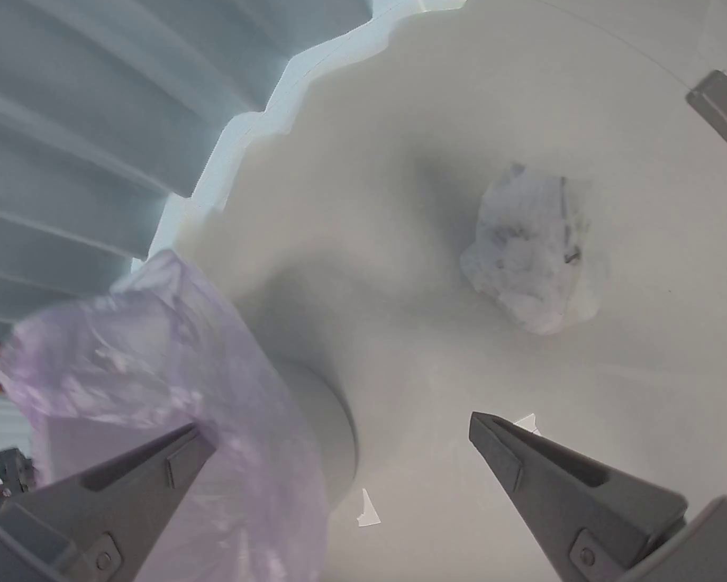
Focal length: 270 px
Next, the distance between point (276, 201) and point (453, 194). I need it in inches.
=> 9.8 in
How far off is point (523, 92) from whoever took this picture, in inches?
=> 9.2 in
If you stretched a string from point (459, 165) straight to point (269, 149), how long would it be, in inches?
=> 12.6 in
